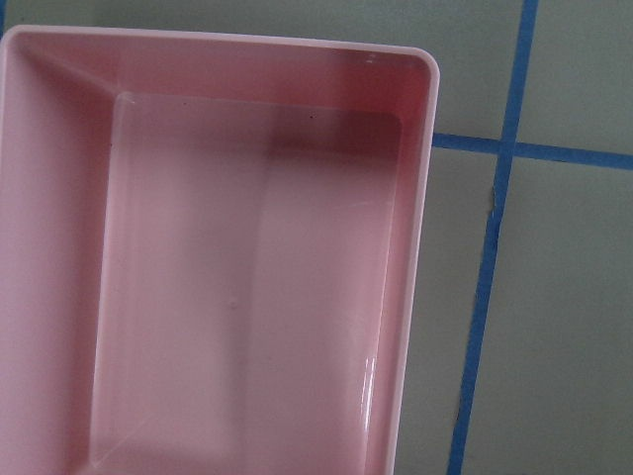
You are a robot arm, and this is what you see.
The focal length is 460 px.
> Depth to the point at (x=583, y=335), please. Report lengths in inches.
13.0in
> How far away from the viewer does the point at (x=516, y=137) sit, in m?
0.327m
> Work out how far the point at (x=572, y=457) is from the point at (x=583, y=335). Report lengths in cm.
9.1cm
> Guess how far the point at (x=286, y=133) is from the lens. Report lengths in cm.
34.2cm
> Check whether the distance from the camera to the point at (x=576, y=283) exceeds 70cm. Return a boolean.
False
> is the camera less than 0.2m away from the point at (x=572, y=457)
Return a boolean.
False
